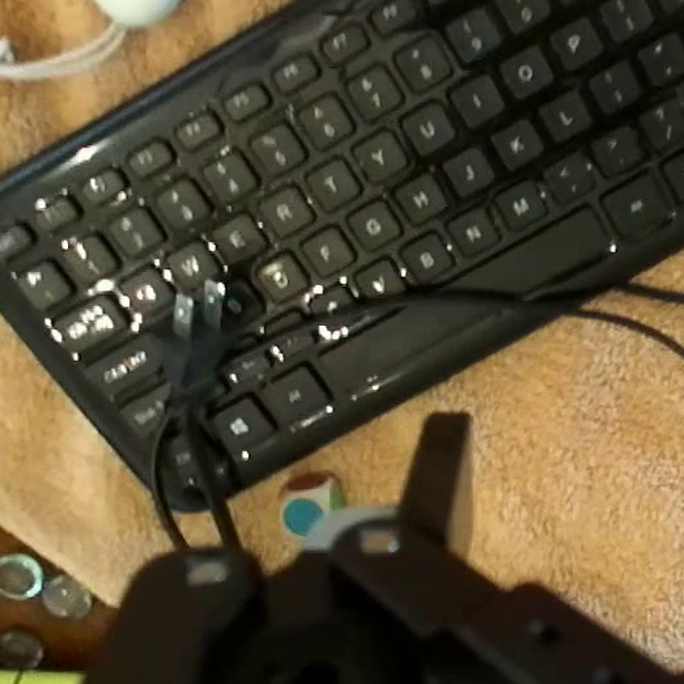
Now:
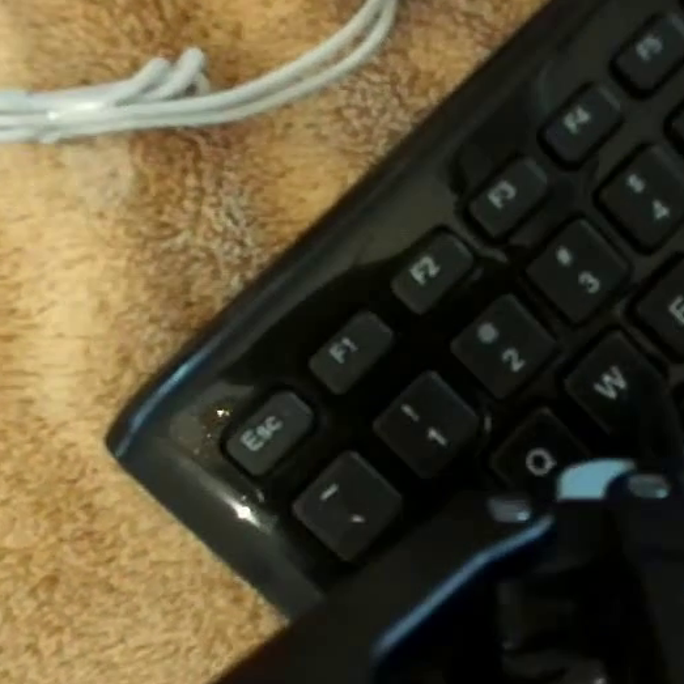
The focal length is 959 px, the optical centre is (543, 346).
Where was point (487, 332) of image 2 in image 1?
[126, 224]
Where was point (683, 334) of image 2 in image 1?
[235, 252]
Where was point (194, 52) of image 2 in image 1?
[5, 40]
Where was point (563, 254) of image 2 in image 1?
[174, 195]
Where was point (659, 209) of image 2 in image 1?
[233, 185]
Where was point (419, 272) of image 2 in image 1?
[94, 185]
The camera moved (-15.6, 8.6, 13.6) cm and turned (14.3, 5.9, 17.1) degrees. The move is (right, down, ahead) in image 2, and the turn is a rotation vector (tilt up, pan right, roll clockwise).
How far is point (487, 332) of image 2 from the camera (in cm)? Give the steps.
Match in image 1: (126, 224)
Lens distortion: small
Corrected for the turn = (126, 224) rotated by (-14.3, -5.9, -17.1) degrees = (13, 614)
Shift in x = 13 - 487 = -474 px
Pixels from centre = 13 - 543 = -530 px
Depth = (focal length * move right - pixels from centre * move ahead) / shift = (959 * (-15.6) - (-530) * 13.6) / (-474) = (-14960.4 - (-7208)) / (-474) = -7752.4 / (-474) = 16.4 cm
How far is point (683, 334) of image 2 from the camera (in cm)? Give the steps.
Match in image 1: (235, 252)
Lens distortion: small
Corrected for the turn = (235, 252) rotated by (-14.3, -5.9, -17.1) degrees = (137, 607)
Shift in x = 137 - 683 = -546 px
Pixels from centre = 137 - 543 = -406 px
Depth = (focal length * move right - pixels from centre * move ahead) / shift = (959 * (-15.6) - (-406) * 13.6) / (-546) = (-14960.4 - (-5521.6)) / (-546) = -9438.8 / (-546) = 17.3 cm
